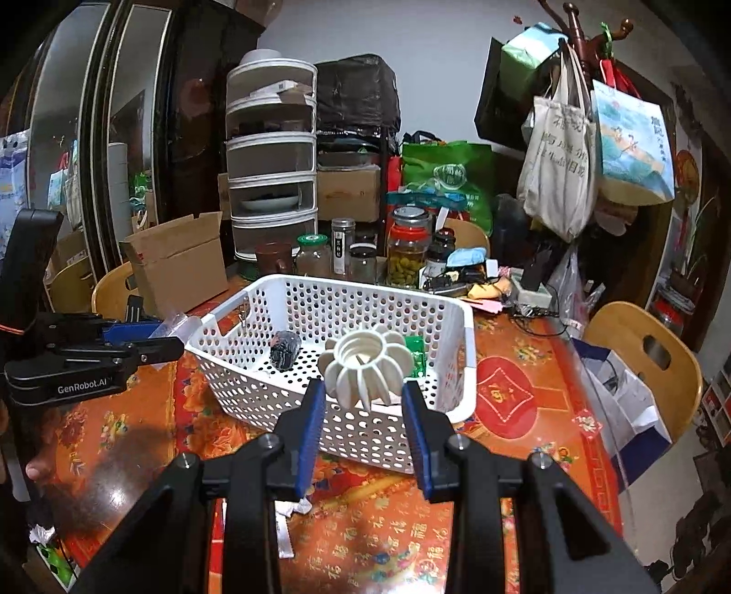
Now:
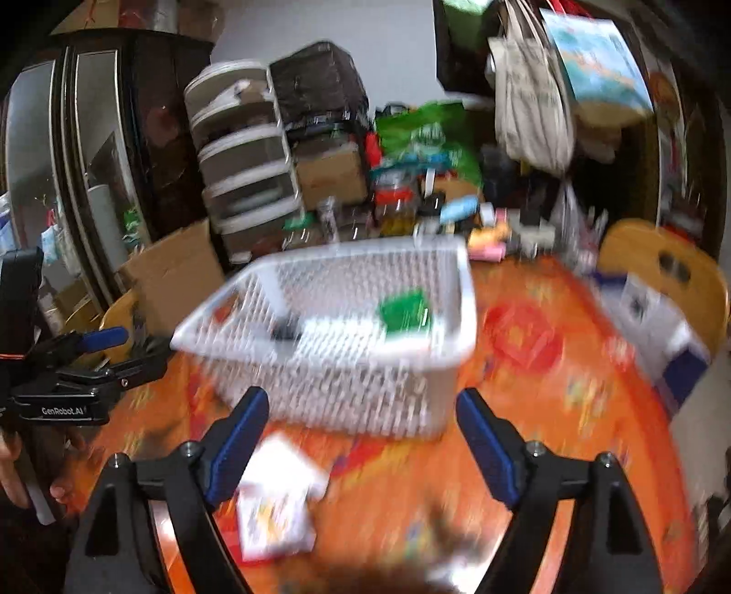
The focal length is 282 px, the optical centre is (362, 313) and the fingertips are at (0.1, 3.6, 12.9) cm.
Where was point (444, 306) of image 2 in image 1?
[440, 354]
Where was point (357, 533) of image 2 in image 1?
[332, 551]
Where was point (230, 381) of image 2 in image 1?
[225, 385]
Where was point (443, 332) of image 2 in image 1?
[435, 380]
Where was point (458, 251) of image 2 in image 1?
[465, 307]
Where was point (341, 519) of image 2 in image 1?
[319, 537]
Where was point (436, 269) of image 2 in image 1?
[440, 318]
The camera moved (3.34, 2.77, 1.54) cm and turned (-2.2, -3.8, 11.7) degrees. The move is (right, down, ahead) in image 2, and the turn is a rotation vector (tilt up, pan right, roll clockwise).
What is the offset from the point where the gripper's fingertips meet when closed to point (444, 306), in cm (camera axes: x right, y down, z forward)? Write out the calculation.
Match in image 1: (440, 354)
Lens distortion: small
With the camera's turn undone = (440, 354) rotated by (2.2, 3.8, -11.7) degrees = (466, 325)
Shift in x = 466 - 444 = 22 px
Pixels from centre = 466 - 362 = 104 px
Depth = (focal length * move right - pixels from centre * move ahead) / shift = (282 * 3.34 - 104 * 1.54) / 22 = (941.88 - 160.16) / 22 = 781.72 / 22 = 35.5 cm
Right of the camera ≈ 10.7 cm
Down from the camera ≈ -1.0 cm
Offset = (right, down, depth) - fingertips = (10.7, -1.0, 35.5) - (0.1, 3.6, 12.9) = (10.6, -4.6, 22.6) cm
If I closed now, would that point be between the fingertips? no
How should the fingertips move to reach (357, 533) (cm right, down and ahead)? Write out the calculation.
Match in image 1: (332, 551)
Lens distortion: too large to triangulate
Depth by eye ≈ 18.0 cm
Right of the camera ≈ -0.4 cm
Down from the camera ≈ 18.1 cm
Offset = (right, down, depth) - fingertips = (-0.4, 18.1, 18.0) - (0.1, 3.6, 12.9) = (-0.5, 14.5, 5.1) cm
If I closed now, would that point be between the fingertips? no
